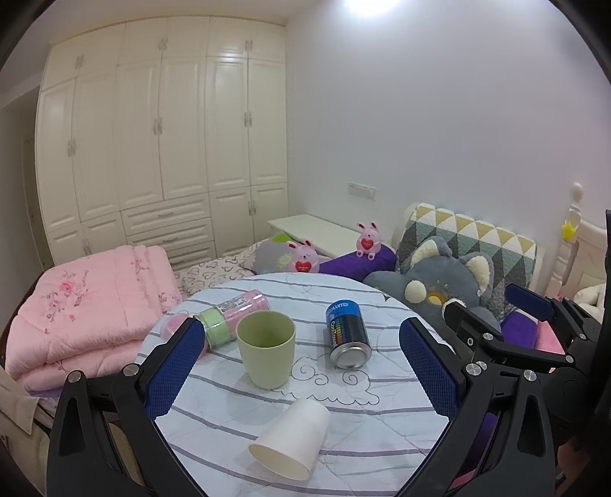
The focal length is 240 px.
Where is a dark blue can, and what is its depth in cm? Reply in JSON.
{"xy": [348, 335], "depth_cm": 32.8}
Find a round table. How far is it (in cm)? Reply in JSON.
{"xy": [367, 432], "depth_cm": 22.5}
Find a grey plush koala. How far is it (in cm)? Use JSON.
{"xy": [443, 285], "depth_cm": 76.1}
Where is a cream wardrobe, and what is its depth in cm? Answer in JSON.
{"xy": [164, 145], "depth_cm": 151.3}
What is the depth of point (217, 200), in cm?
193.1
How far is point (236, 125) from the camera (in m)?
1.79
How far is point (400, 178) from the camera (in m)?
1.24
